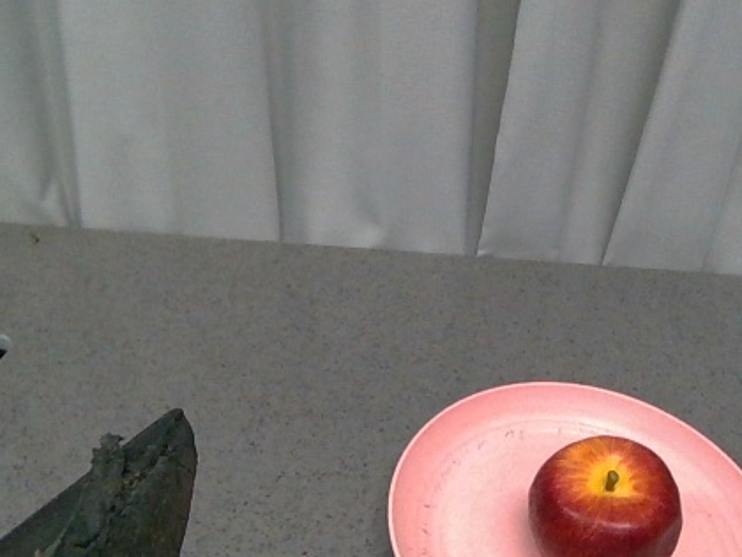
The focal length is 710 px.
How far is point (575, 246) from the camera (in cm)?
71.0
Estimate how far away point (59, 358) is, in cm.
55.4
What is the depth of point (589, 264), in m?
0.714
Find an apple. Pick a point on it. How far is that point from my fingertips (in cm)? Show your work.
Where the fingertips would meet: pixel (487, 432), depth ~ 10.2 cm
Apple: pixel (603, 501), depth ~ 36.1 cm
Ahead = object depth - fingertip depth = 36.1 - 10.2 = 25.9 cm
Right of the fingertips ~ 8.6 cm
Down from the fingertips ~ 8.2 cm
Total distance = sqrt(ahead**2 + right**2 + down**2) = sqrt(25.9**2 + 8.6**2 + 8.2**2) = 28.5 cm
